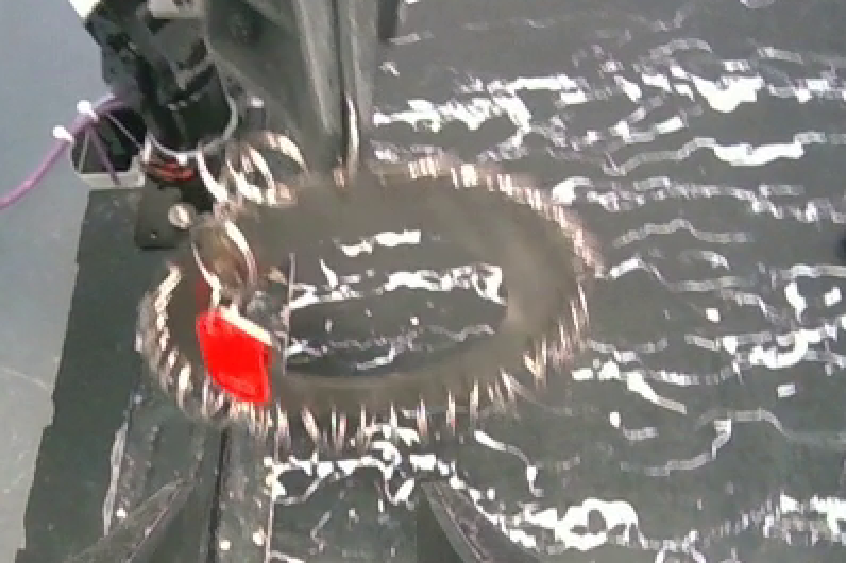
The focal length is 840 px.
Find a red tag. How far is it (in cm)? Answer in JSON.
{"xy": [237, 353], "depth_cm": 23.0}
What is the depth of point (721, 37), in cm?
57.6
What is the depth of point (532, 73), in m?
0.59
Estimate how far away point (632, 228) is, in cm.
52.4
